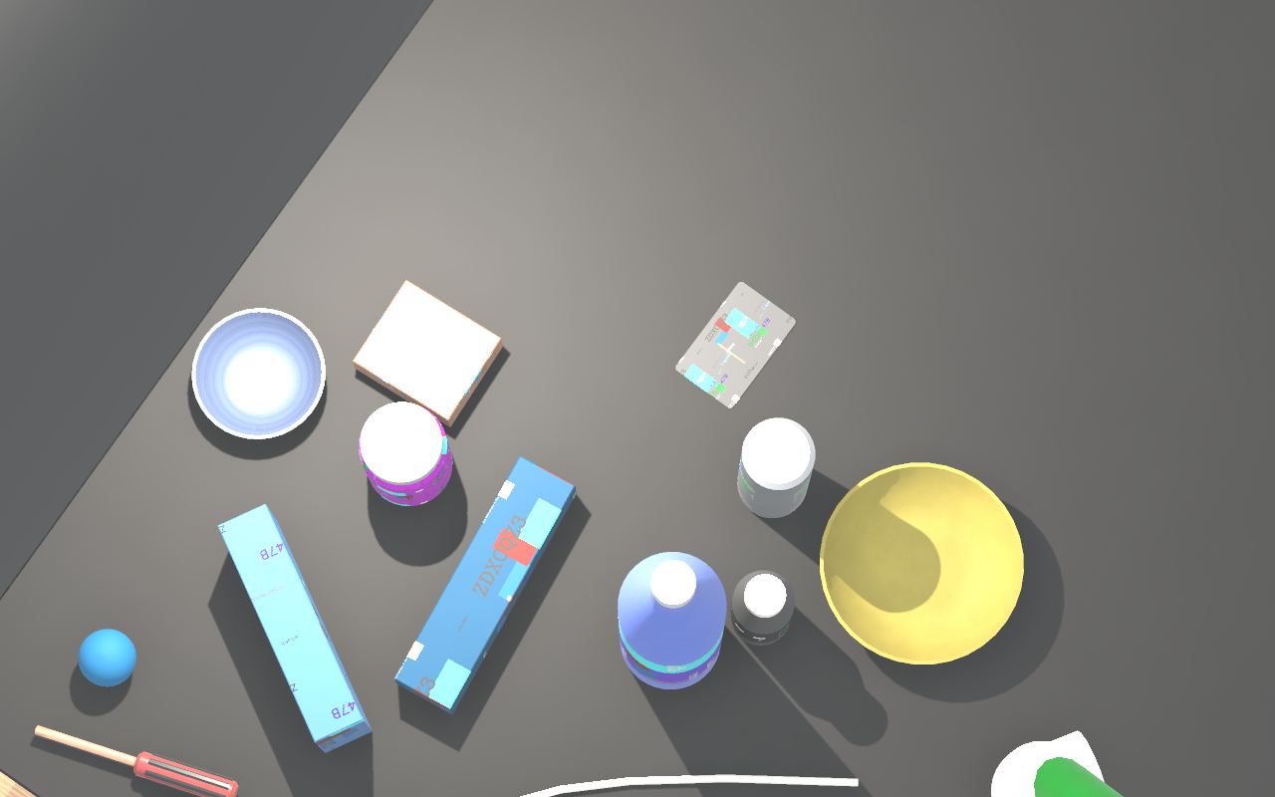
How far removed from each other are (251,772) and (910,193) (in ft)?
2.191

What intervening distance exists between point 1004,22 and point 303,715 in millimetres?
765

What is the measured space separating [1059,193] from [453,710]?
61.1 centimetres

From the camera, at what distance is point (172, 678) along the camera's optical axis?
2524 mm

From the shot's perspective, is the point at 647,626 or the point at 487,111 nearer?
the point at 647,626

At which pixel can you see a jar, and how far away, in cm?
(405, 453), 245.8 cm

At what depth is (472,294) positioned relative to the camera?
2.581 metres

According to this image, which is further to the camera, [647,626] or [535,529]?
[535,529]

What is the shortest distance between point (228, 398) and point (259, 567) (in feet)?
0.543

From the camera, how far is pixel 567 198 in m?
2.595

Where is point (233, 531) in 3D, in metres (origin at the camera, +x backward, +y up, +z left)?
(-2.459, -0.097, 0.295)

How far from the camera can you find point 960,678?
2.522 meters

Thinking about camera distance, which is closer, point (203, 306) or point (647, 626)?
point (647, 626)

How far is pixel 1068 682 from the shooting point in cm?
252.1

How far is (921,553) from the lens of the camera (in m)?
2.536

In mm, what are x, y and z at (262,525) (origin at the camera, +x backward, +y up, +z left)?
(-2460, -93, 274)

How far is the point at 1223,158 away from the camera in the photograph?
2600 millimetres

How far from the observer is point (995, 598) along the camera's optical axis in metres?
2.515

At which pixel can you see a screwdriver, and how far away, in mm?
(157,768), 2491 mm
